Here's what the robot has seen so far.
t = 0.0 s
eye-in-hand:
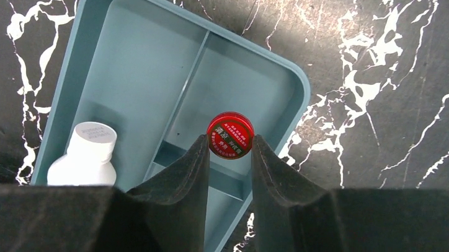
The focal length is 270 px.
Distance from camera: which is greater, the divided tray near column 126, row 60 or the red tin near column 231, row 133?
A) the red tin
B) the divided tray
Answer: B)
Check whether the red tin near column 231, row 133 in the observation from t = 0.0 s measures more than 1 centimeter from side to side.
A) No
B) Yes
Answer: B)
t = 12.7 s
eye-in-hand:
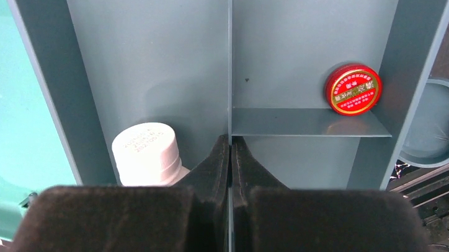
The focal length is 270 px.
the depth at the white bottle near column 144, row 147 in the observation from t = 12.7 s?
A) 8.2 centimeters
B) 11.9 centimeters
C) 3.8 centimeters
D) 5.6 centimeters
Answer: B)
